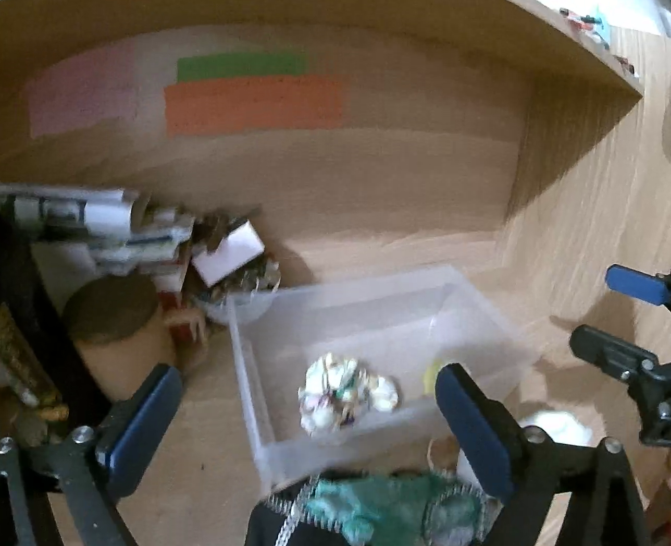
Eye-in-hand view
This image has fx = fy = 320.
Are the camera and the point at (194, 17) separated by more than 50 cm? no
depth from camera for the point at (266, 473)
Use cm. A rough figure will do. 18 cm
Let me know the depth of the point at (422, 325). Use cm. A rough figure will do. 38 cm
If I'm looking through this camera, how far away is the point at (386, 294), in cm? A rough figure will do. 35 cm
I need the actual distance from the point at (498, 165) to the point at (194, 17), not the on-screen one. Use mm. 471 mm
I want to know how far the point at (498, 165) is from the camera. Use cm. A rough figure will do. 45 cm
